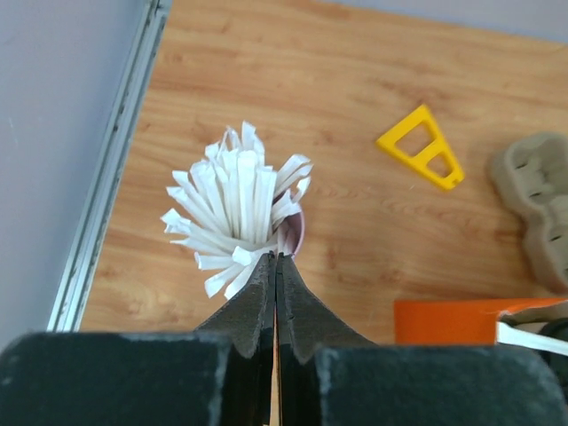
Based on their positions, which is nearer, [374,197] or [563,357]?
[563,357]

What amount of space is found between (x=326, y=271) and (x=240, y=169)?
25.7 centimetres

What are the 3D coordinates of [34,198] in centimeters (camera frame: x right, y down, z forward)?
(-31.8, -1.9, 48.0)

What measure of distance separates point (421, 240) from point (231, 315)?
51.0 centimetres

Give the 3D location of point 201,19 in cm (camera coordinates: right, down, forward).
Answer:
(-13.5, -31.8, 62.6)

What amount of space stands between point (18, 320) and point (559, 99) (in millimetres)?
857

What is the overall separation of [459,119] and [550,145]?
0.13 m

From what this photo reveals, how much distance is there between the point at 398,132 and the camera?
57.2 centimetres

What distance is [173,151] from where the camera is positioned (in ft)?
1.88

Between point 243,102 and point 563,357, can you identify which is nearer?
point 563,357

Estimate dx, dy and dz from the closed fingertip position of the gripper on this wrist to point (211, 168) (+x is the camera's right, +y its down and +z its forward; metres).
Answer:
(-0.059, -0.057, 0.178)

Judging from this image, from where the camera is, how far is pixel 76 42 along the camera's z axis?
50.8cm

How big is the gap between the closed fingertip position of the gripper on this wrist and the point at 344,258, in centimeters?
40.6

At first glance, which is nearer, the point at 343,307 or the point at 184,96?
the point at 343,307

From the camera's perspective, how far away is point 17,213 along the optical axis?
0.46 m

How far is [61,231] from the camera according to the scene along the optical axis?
549 mm

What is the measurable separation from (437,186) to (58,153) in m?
0.54

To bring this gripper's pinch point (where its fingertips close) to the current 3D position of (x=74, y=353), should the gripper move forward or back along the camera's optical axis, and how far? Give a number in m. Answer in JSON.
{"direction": "back", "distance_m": 0.117}

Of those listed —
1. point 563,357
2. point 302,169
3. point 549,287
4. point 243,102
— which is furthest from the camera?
point 243,102

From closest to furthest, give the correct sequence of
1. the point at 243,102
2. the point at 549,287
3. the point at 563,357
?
the point at 563,357 → the point at 549,287 → the point at 243,102

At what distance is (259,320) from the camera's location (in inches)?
3.30

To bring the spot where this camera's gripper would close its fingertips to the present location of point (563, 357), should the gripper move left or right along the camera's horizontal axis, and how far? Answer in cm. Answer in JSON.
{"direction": "right", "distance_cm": 29.1}

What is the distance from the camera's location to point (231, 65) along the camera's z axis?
0.61 meters

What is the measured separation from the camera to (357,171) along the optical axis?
0.57 meters

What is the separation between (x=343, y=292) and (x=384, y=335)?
3.10 inches

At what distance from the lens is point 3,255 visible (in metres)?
0.45

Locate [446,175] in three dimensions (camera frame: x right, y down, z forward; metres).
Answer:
(0.241, -0.056, 0.570)
